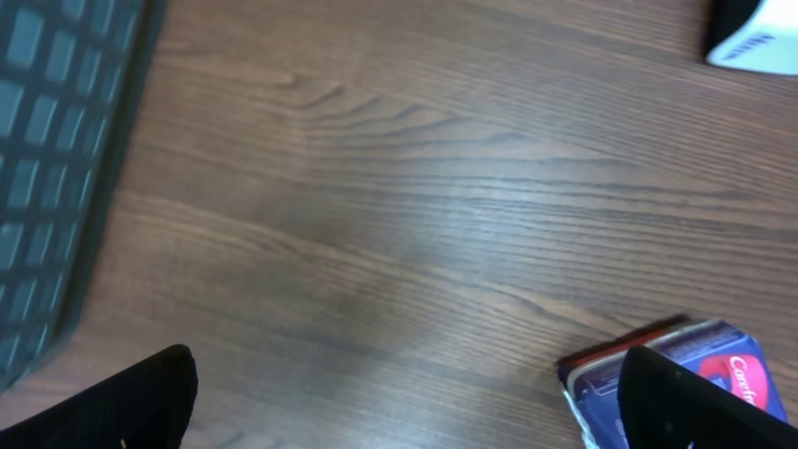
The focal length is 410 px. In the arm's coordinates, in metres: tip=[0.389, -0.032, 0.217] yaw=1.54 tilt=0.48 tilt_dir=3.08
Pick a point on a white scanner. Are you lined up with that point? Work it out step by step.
White scanner: pixel (754, 25)
Spot straight below the gripper: (393, 275)
Offset right in the picture ≈ 0.240 m
Offset up in the picture ≈ 0.173 m
Picture right, in the arm's axes = (cos(yaw), sin(yaw)) = (cos(1.54), sin(1.54)) = (0.031, 1.000)
Picture up, in the arm's axes = (-sin(yaw), cos(yaw)) = (-1.000, 0.031)
Move = offset right × picture right + offset up × picture up = 0.240 × (0.031, 1.000) + 0.173 × (-1.000, 0.031) = (-0.166, 0.245) m
New position = tip + move = (0.389, -0.032) + (-0.166, 0.245) = (0.223, 0.213) m
Distance to move = √((-0.166)² + 0.245²) = 0.296 m
Lined up (within 0.02 m)? 0.296 ≥ 0.02, so no
